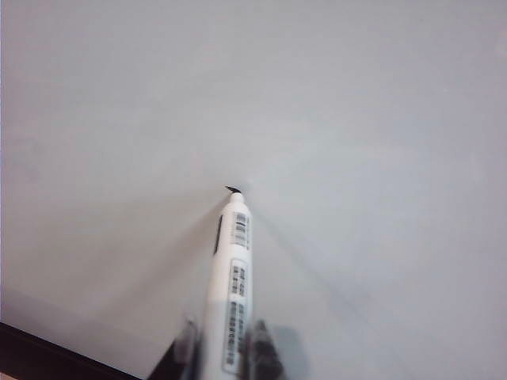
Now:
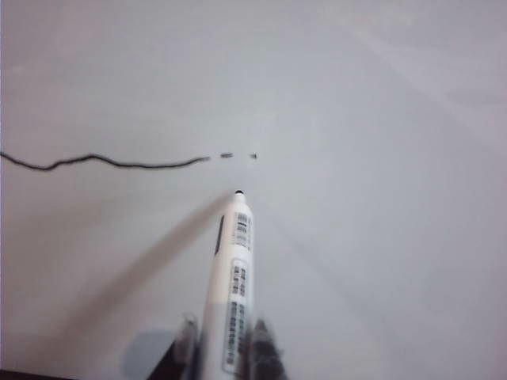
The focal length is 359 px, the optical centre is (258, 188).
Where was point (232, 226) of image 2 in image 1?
moved
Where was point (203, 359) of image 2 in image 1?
on the gripper
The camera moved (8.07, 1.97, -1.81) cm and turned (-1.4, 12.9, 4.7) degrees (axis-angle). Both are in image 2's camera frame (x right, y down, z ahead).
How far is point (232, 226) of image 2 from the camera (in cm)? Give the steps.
In image 1: it moved, so can't triangulate
Estimated depth ≈ 14.1 cm
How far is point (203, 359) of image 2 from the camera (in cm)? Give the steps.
In image 1: it moves with the camera, so can't triangulate
Estimated depth ≈ 8.7 cm
